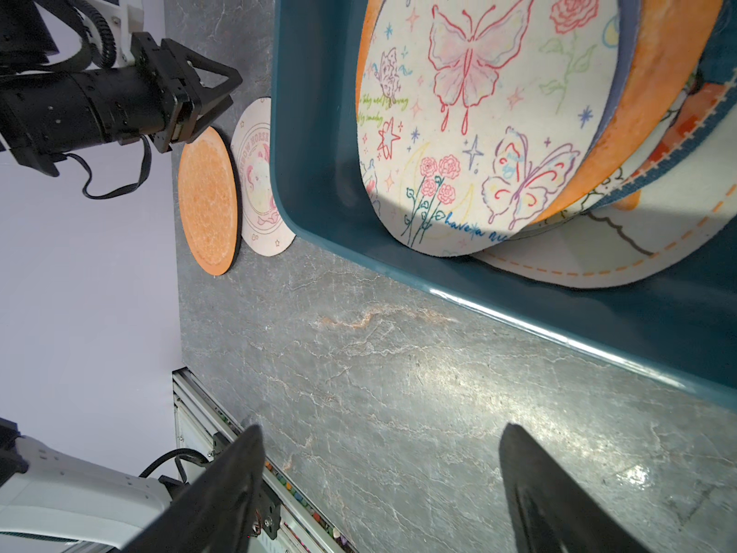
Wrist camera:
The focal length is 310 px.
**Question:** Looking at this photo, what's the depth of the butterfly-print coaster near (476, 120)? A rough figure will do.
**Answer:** approx. 7 inches

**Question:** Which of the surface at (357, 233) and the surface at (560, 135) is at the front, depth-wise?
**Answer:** the surface at (560, 135)

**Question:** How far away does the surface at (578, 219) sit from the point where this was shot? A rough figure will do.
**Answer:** approx. 7 inches

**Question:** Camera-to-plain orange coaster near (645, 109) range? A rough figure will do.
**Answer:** approx. 5 inches

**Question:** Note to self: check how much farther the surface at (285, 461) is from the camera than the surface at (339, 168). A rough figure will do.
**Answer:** approx. 6 inches

